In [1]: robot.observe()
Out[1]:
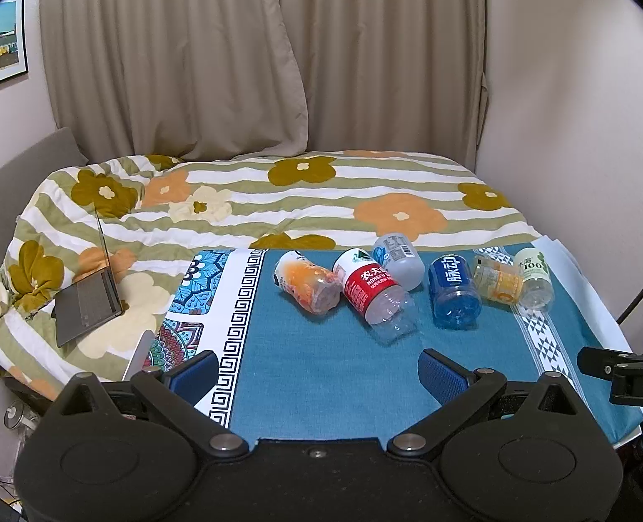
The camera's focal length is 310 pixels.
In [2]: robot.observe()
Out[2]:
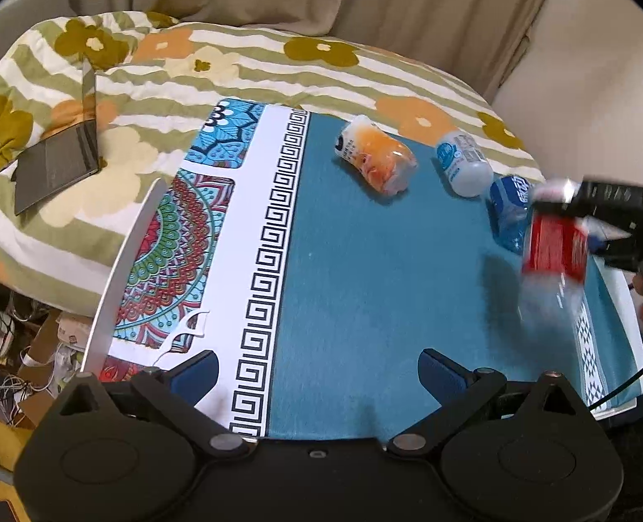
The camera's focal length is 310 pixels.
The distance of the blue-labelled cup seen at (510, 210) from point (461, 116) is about 715 millimeters.
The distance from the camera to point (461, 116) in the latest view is 860 millimeters.
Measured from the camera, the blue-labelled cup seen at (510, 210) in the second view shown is 320 millimeters away.
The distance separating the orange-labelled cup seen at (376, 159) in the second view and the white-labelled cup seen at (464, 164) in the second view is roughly 123 millimeters.
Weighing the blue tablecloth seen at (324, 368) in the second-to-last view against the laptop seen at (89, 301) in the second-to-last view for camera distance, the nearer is the blue tablecloth.
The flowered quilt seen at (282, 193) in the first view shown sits 1039 millimeters from the camera.
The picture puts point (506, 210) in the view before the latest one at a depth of 901 millimeters.
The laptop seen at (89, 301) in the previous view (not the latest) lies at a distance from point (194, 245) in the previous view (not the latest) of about 354 millimeters.
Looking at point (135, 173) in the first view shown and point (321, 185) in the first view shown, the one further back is point (135, 173) in the first view shown.
